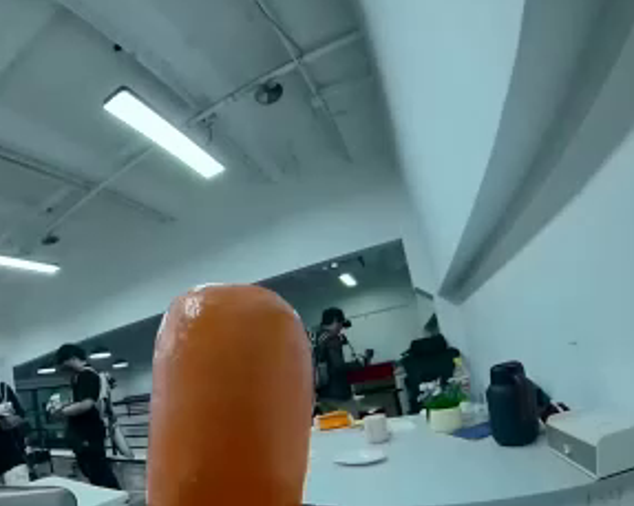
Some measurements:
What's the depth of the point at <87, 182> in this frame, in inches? 114.3
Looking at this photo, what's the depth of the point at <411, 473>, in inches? 29.0
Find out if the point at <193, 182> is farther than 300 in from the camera no
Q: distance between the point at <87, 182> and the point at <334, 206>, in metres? 2.586
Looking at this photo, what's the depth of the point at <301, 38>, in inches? 84.7
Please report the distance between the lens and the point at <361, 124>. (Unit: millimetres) 3230
